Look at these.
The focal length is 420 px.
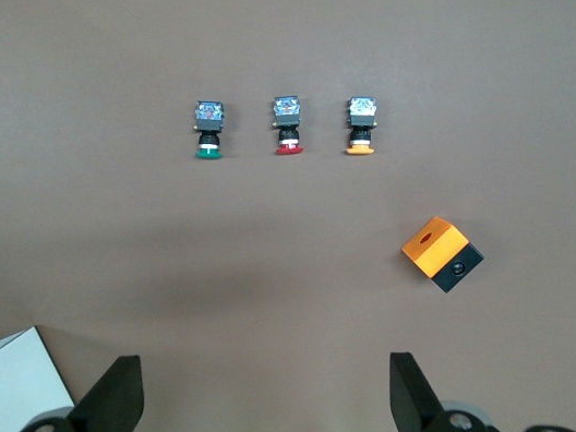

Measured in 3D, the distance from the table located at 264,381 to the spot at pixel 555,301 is 47.2 centimeters.
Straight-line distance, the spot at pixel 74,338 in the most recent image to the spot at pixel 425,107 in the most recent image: 64.6 centimeters.
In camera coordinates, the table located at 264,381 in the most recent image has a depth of 68.0 centimeters.
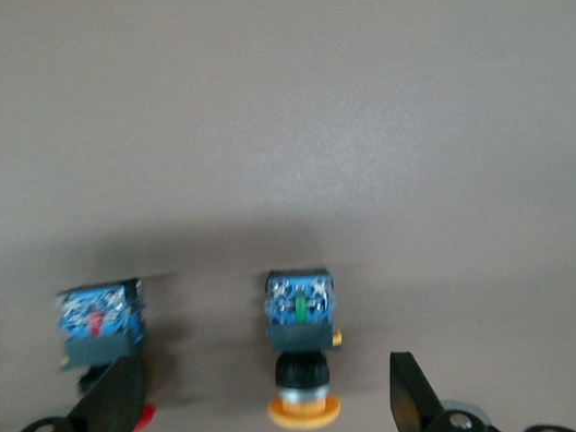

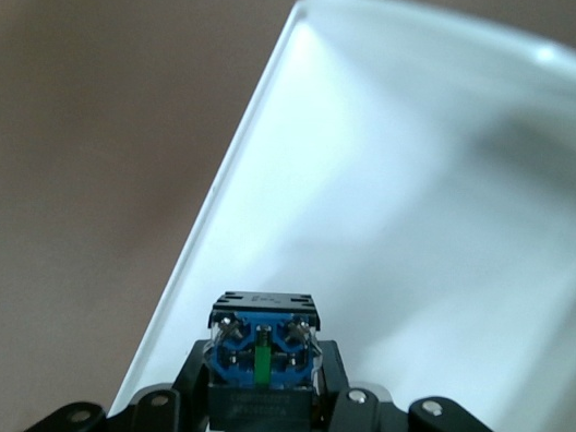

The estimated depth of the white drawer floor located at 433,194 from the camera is 28.8 centimeters.
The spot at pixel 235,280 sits 29.2 centimeters from the camera.
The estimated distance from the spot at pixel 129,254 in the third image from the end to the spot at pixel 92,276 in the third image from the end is 7.0 centimeters.
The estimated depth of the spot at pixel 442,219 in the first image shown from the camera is 59.8 centimeters.
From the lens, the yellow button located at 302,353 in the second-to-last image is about 22.8 centimeters away.
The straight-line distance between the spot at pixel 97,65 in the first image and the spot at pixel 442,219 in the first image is 54.1 centimeters.
